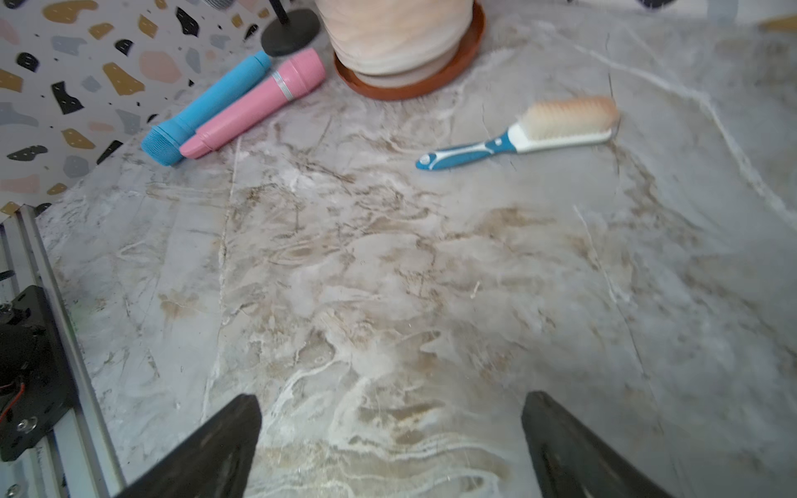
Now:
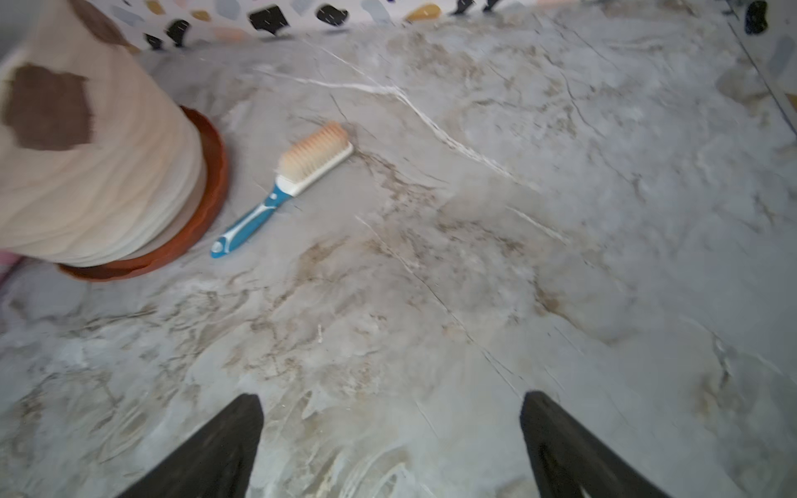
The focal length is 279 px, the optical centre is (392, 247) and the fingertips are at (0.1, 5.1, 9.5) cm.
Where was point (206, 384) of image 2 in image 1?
[360, 261]
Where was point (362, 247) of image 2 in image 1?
[565, 239]
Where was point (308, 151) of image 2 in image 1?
[564, 114]
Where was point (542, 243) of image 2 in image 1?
out of view
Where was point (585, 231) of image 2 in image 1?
out of view
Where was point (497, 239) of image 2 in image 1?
[779, 345]
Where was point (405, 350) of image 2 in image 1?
[561, 373]
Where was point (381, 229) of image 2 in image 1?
[598, 235]
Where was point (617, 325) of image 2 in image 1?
out of view
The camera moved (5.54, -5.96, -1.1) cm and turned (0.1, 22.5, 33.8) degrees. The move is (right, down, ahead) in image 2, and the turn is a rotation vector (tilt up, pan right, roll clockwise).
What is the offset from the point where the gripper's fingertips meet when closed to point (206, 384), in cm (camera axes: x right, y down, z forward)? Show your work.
Match in image 1: (360, 261)
Lens distortion: small, but non-square pixels can throw off triangulation
Depth by eye ≈ 26.1 cm
Right of the camera ≈ -17.4 cm
Down from the camera ≈ 12.0 cm
From the fingertips = (right, down, depth) - fingertips = (-17.4, 12.0, 26.1) - (0.1, 5.1, 9.5) = (-17.5, 6.9, 16.6) cm
Between the fingers? no
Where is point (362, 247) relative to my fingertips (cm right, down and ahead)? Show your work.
Match in image 1: (565, 239)
Lens distortion: small
Without the rotation = (565, 239) rotated by (-0.1, -22.5, -33.8) degrees = (415, 187)
Shift in y = 187 - 247 = -60 px
Pixels from centre = 187 - 247 = -60 px
Depth = (focal length · move down - pixels from centre · move ahead) / shift = (279 · (-5.96) - (-60) · (-1.1)) / (-60) = (-1662.84 - 66) / (-60) = -1728.84 / (-60) = 28.8 cm
Right of the camera = (x - centre x) · depth / focal length = (362 - 392) · 28.8 / 279 = -3.1 cm
Down from the camera = (y - centre y) · depth / focal length = (247 - 247) · 28.8 / 279 = 0.0 cm
From the fingertips = (right, down, depth) - fingertips = (-3.1, 0.0, 28.8) - (0.1, 5.1, 9.5) = (-3.2, -5.1, 19.3) cm
Between the fingers? no
